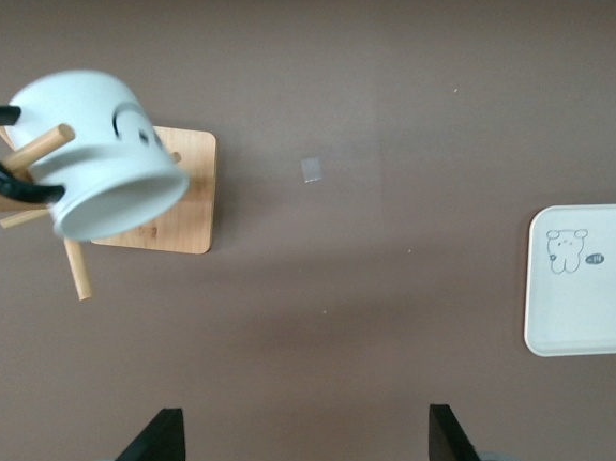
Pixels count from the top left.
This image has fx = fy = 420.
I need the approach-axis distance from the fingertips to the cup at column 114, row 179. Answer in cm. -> 10.7
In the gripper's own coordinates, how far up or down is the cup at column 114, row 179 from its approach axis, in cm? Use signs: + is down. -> -10.4
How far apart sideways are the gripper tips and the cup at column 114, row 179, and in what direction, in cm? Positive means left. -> 13.0
